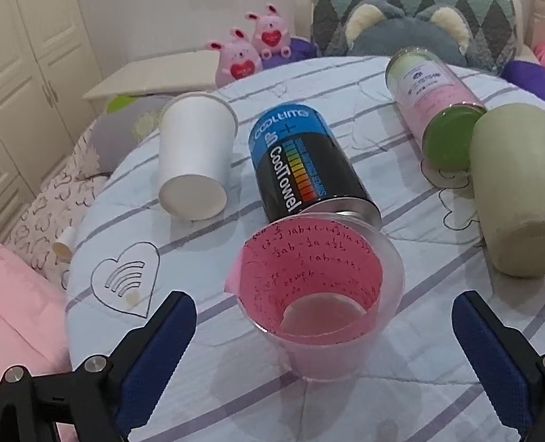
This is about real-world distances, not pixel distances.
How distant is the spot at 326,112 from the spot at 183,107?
Approximately 15.5 cm
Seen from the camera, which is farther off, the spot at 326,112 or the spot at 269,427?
The spot at 326,112
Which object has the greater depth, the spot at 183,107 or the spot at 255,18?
The spot at 255,18
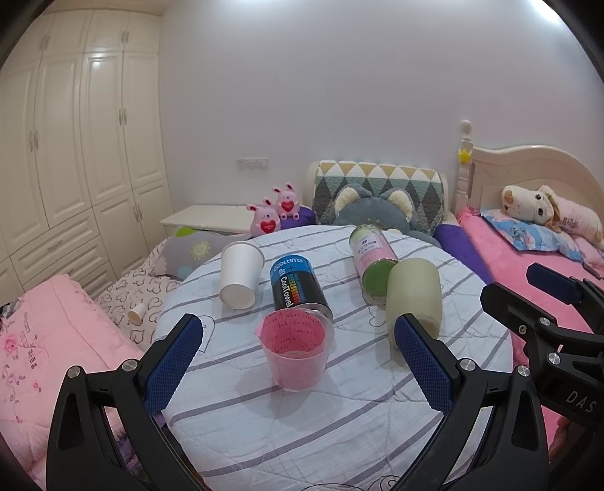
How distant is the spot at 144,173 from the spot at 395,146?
Approximately 189.4 cm
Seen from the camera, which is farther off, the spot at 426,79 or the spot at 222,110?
The spot at 222,110
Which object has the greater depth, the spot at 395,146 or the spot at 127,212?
The spot at 127,212
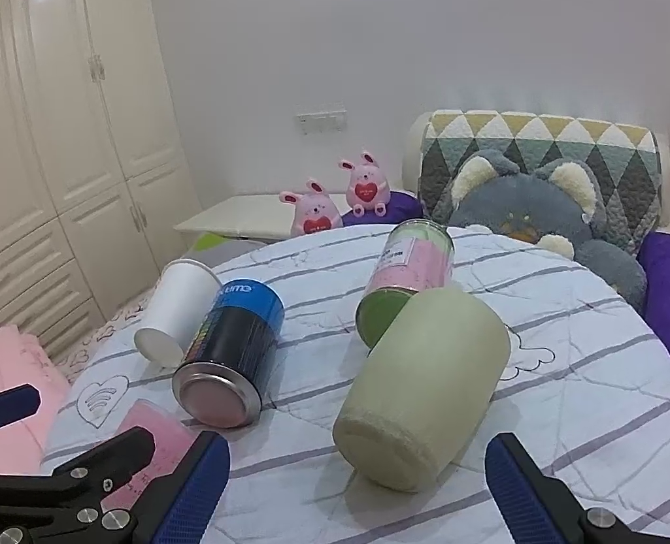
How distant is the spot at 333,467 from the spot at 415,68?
Approximately 126.9 cm
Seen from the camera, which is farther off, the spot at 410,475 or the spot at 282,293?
The spot at 282,293
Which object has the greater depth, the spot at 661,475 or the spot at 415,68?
The spot at 415,68
